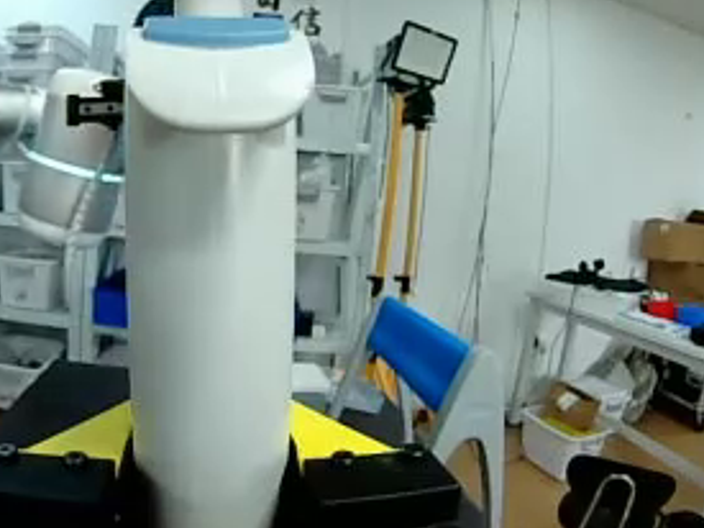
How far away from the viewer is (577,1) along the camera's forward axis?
3.043 m

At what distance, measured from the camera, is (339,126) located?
2208mm

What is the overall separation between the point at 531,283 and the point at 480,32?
4.841 feet

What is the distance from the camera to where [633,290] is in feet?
7.728

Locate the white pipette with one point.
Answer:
[208,354]

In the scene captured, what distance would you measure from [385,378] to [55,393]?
1.548m

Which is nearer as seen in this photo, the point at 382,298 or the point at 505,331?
the point at 382,298

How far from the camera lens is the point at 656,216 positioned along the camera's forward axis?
11.026 feet

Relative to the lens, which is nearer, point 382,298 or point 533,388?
point 382,298

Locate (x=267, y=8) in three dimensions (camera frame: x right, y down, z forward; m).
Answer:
(-0.396, -1.326, 2.580)

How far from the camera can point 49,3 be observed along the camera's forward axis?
229.3 cm

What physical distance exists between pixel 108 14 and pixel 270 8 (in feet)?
2.820

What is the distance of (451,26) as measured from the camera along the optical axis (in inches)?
111.65

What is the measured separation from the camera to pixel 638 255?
335.3cm

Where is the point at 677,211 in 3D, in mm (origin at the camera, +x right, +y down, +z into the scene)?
(2410, -296, 3413)

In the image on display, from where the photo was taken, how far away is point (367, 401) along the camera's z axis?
37.96 inches

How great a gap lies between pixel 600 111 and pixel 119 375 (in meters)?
3.227

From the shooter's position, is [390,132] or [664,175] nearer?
[390,132]
